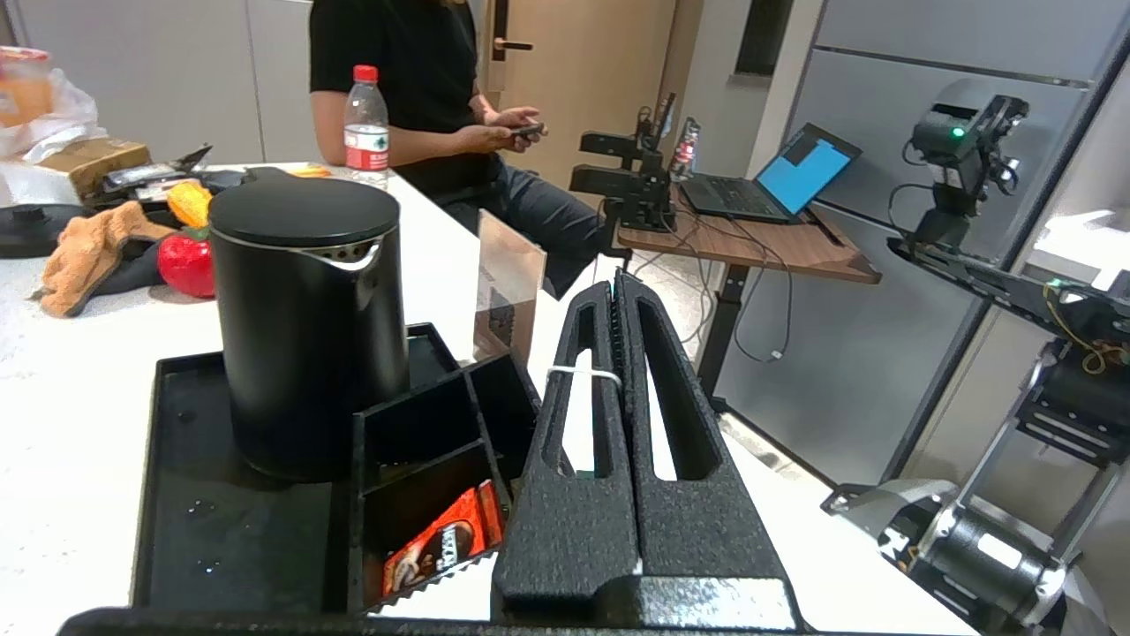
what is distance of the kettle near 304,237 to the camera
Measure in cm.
32.2 centimeters
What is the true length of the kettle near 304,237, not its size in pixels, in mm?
213 millimeters
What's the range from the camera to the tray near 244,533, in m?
0.361 meters
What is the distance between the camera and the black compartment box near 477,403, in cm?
35.9 centimeters
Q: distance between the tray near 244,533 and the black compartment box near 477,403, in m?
0.172 meters
